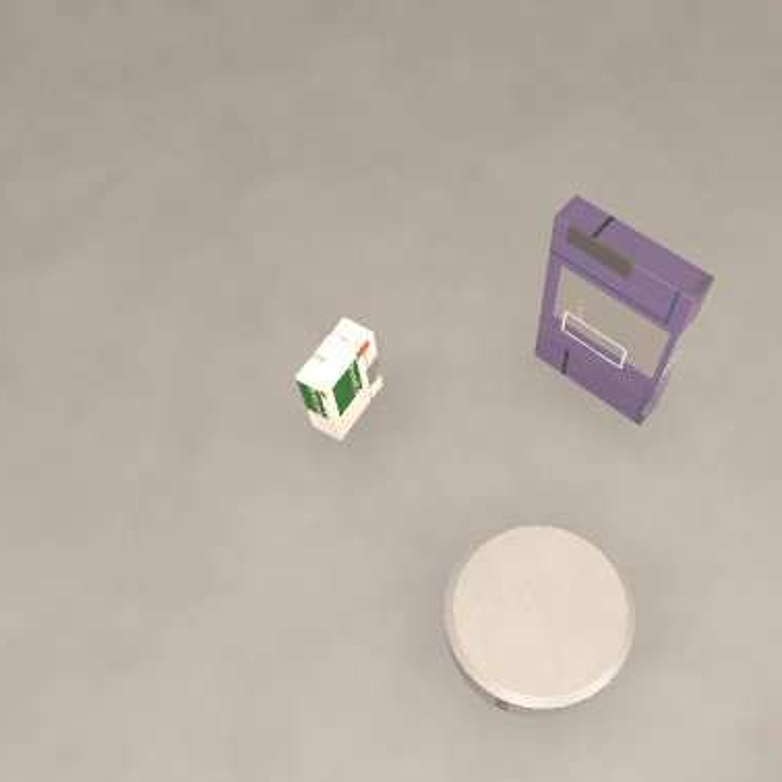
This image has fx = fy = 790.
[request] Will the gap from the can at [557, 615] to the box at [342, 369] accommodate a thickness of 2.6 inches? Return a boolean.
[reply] True
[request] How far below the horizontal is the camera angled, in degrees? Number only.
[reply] 59
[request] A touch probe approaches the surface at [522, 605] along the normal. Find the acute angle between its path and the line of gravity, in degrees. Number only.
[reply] 0
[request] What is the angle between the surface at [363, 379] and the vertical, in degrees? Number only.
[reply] 0
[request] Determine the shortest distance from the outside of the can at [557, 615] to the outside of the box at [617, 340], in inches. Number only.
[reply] 3.2
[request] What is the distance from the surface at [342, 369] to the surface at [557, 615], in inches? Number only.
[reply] 6.1
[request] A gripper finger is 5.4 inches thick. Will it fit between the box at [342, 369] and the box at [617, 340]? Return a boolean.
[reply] False
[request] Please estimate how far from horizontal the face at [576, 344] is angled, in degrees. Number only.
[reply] 90
